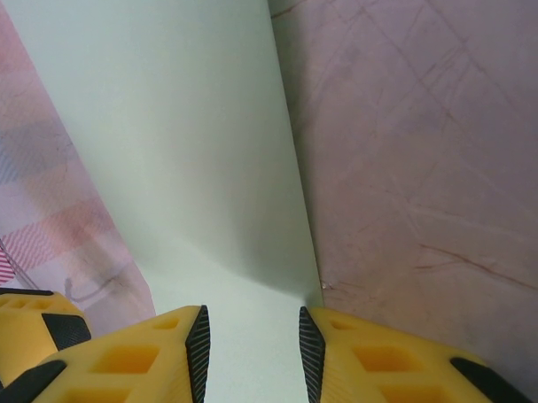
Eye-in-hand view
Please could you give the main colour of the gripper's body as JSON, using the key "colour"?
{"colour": "yellow"}
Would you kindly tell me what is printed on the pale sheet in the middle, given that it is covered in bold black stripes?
It has no black stripes; it looks plain.
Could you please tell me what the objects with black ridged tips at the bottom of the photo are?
They are the fingers of a gripper.
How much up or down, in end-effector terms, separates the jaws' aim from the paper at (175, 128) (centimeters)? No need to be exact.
A correction of 5 cm up.
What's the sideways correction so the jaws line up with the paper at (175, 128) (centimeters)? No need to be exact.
Estimate: 2 cm left.
